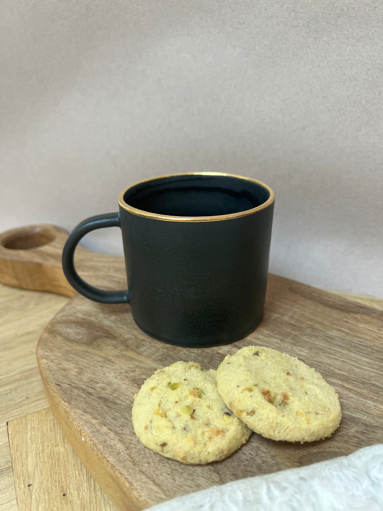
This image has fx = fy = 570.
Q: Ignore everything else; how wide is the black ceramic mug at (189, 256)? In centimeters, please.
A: 10 centimeters
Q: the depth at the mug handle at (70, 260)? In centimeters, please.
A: 34 centimeters
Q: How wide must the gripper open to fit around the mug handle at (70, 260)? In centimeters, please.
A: 4 centimeters
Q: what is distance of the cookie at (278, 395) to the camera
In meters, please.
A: 0.27 meters
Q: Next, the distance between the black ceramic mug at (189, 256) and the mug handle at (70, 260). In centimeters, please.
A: 8 centimeters
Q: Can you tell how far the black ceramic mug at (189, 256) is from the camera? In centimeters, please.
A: 30 centimeters
